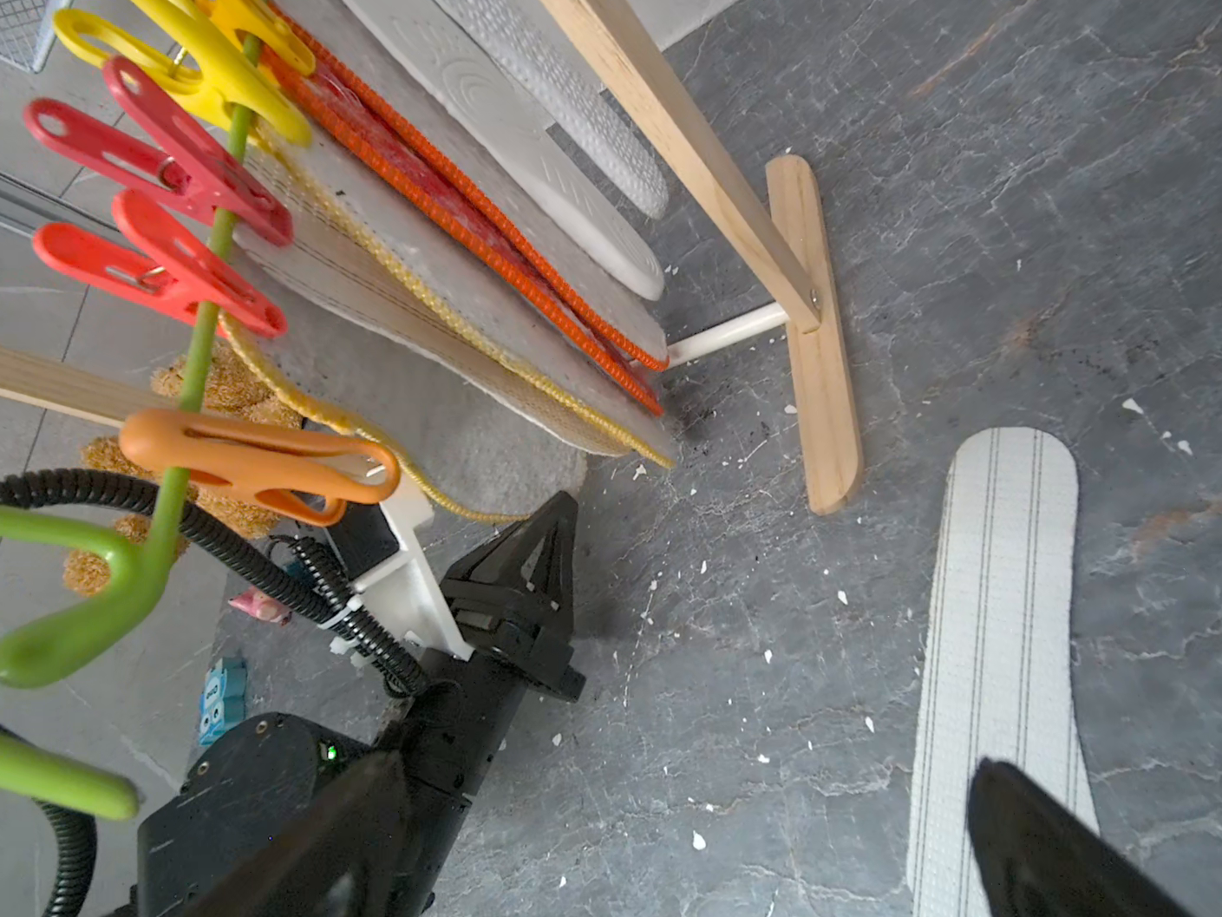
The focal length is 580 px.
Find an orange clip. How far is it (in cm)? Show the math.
Pixel: (252, 463)
Endpoints: (252, 502), (265, 425)
Size in the image = √((265 - 252)² + (502 - 425)²) = 78 px
Actual size ≈ 2.0 cm
Distance = focal length × actual size / size in the image = 580 × 2.0 / 78 = 14.9 cm
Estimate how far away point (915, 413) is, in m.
0.310
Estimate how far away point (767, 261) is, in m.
0.287
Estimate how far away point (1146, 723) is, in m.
0.230
